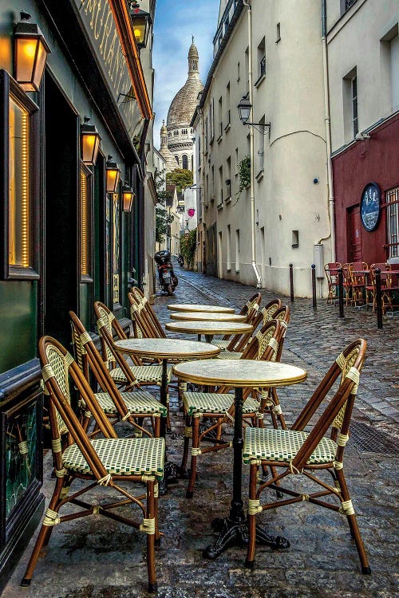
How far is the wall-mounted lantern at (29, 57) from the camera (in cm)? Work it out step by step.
Edges: (27, 12), (28, 92)
Real size: about 37.8 cm
Apparent size = sqrt((28 - 27)^2 + (92 - 12)^2) = 80 px
Focal length: about 610 px
Depth = focal length * real size / apparent size = 610 * 37.8 / 80 = 288.2 cm
